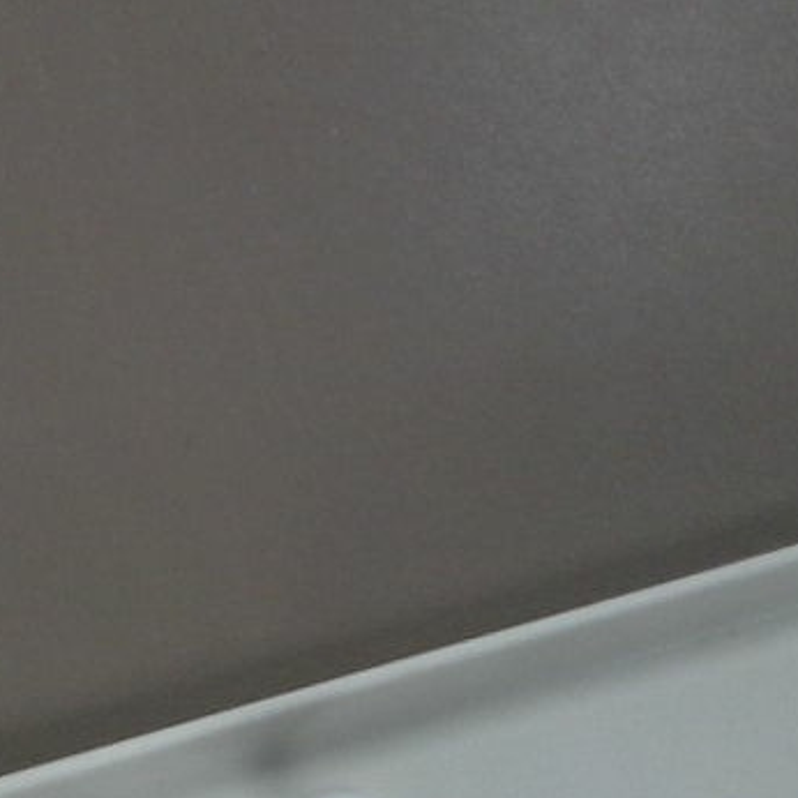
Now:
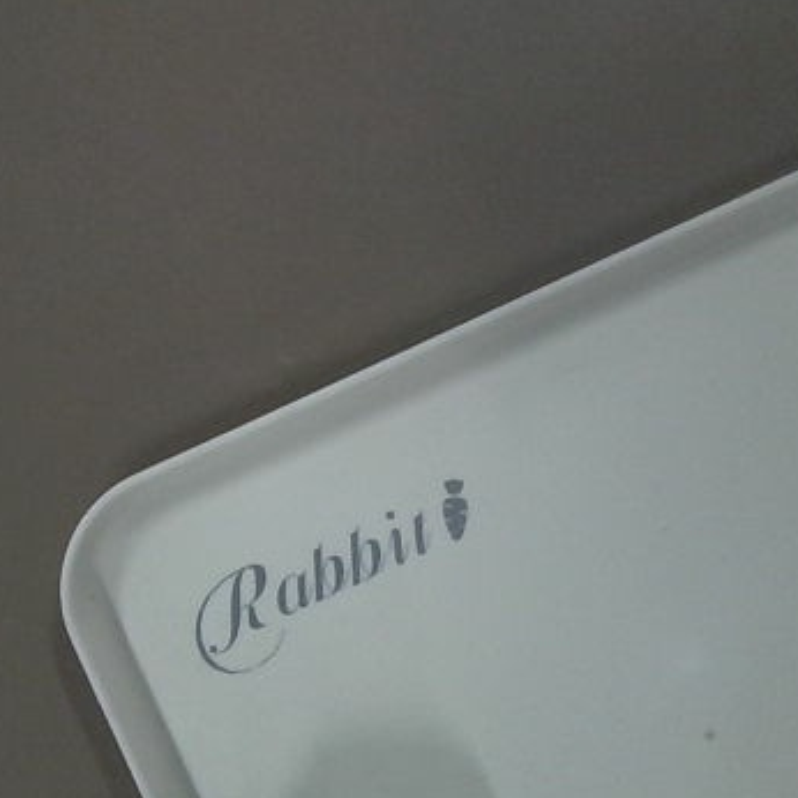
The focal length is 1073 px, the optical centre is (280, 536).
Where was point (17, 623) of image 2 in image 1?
out of view
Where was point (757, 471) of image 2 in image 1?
out of view
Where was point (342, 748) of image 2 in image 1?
out of view
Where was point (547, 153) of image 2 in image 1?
[321, 477]
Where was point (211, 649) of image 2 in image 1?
out of view
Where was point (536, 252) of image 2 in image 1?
[279, 631]
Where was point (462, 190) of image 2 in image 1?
[176, 512]
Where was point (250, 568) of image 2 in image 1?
out of view
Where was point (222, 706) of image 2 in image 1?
out of view
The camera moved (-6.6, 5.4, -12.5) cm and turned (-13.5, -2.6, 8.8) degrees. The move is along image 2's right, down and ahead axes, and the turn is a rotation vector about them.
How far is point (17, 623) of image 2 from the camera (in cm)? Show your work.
Match in image 1: out of view, so can't triangulate
Depth by eye ~ 30.9 cm
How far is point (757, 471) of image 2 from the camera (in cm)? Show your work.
Match in image 1: out of view, so can't triangulate
Depth by eye ~ 29.9 cm
